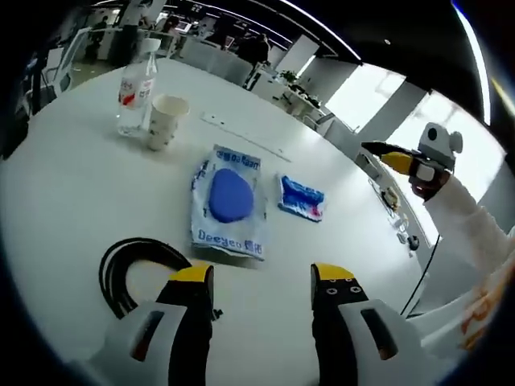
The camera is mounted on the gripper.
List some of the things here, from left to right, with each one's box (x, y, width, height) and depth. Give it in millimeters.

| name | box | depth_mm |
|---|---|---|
| white blue wipes packet | [191, 145, 75, 116] | 223 |
| white blue wipes packet | [277, 175, 48, 48] | 367 |
| green potted plant | [280, 70, 18, 14] | 2956 |
| white chair | [303, 110, 32, 22] | 2685 |
| white chair | [323, 118, 37, 43] | 1353 |

